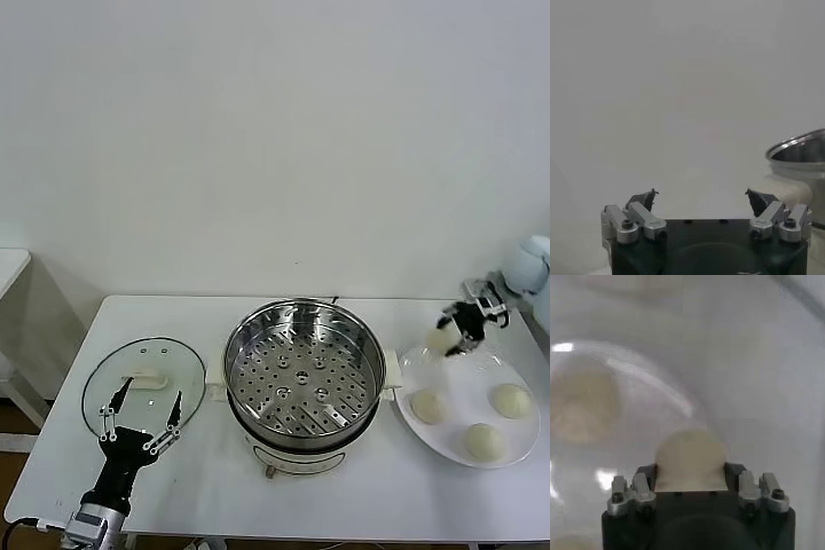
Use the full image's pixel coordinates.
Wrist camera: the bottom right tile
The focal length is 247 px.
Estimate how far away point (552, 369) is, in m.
0.28
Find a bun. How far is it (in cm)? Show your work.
Location: (690, 459)
Opposite edges: (655, 460), (725, 460)
Apparent size = 725 − 655 = 70 px
True size ≈ 6.6 cm
Distance from the camera = focal length × true size / apparent size = 247 × 6.6 / 70 = 23.3 cm
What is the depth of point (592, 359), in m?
0.29
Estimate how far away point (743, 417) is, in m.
0.35
